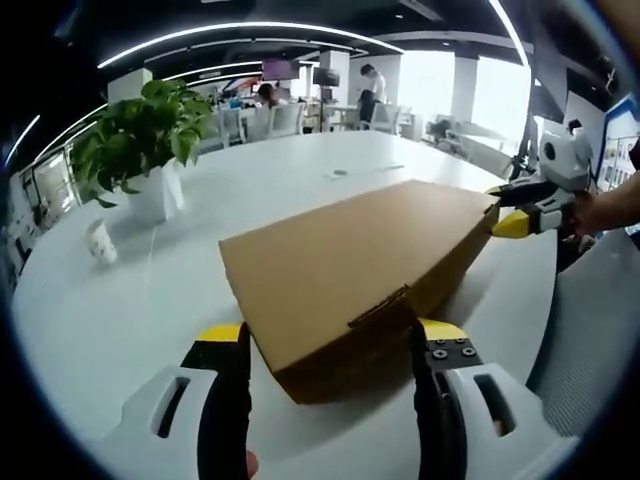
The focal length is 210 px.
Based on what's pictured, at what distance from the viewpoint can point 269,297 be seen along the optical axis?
11.1 centimetres

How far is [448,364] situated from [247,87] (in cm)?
718.9

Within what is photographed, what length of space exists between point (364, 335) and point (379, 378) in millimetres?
128

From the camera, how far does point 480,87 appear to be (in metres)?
2.948

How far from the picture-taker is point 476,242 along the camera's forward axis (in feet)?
0.522

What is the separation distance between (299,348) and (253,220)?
333 mm

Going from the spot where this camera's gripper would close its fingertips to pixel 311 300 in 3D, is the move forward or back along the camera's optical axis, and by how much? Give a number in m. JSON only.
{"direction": "back", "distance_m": 0.019}

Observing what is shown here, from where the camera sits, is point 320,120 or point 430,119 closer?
point 320,120

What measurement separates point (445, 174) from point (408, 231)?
624 millimetres

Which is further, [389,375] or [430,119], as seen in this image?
[430,119]

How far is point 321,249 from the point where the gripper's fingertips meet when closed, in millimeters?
42

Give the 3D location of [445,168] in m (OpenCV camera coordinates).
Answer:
(0.440, -0.239, 0.692)

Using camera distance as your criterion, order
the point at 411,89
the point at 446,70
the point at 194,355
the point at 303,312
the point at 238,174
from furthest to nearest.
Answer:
1. the point at 411,89
2. the point at 446,70
3. the point at 238,174
4. the point at 303,312
5. the point at 194,355

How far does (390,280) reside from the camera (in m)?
0.108

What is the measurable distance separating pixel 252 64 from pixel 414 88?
488.3 centimetres

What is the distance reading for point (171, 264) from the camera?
0.275 meters

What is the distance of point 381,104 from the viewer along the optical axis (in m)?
2.544

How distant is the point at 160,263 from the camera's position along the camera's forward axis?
0.896ft

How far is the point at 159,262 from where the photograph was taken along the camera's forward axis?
0.900ft

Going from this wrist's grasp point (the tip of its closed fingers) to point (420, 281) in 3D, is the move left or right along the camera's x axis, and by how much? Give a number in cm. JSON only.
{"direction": "right", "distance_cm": 5.3}

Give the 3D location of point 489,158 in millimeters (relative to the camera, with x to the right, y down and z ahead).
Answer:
(1678, -766, 1652)

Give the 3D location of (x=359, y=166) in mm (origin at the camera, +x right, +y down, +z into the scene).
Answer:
(94, -201, 630)

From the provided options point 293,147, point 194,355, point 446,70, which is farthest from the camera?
point 446,70

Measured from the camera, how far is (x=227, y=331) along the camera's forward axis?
9.1 centimetres

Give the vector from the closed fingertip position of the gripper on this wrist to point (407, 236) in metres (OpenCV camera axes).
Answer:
(0.059, -0.047, 0.022)

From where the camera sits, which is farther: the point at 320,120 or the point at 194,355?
the point at 320,120

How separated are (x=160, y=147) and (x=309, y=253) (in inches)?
15.19
